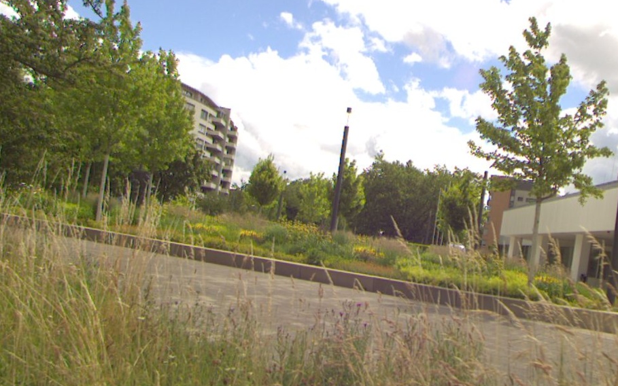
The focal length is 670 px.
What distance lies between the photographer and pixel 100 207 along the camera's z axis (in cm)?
2148

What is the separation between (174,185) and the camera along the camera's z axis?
67.6m

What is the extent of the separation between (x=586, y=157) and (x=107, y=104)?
14112 mm

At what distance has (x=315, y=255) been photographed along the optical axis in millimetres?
16613

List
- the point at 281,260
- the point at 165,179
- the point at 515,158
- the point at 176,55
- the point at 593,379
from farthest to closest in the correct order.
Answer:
1. the point at 165,179
2. the point at 176,55
3. the point at 281,260
4. the point at 515,158
5. the point at 593,379

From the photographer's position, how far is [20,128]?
12.1 m

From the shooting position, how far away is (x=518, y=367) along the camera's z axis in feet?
24.4

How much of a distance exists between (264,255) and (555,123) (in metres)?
7.70

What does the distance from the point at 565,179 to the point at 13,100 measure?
10993 millimetres

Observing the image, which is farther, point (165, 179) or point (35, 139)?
point (165, 179)

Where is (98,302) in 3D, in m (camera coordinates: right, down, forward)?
(-1.42, 0.73, 4.71)

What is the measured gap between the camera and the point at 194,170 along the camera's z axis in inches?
2727

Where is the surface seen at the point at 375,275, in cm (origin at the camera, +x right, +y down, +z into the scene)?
(156, 185, 1539)

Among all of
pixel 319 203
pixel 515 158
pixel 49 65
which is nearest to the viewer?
pixel 49 65

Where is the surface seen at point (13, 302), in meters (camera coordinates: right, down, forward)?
(-1.88, 0.68, 4.47)

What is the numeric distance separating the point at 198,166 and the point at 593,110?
58.7 meters

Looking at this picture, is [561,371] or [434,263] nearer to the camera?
[561,371]

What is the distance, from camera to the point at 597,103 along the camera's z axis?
550 inches

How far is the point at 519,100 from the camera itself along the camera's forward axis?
14.4 m

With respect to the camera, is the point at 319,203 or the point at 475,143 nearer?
the point at 475,143

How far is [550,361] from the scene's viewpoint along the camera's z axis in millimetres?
8168

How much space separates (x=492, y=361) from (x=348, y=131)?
21071 mm

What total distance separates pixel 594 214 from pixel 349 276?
26659 millimetres
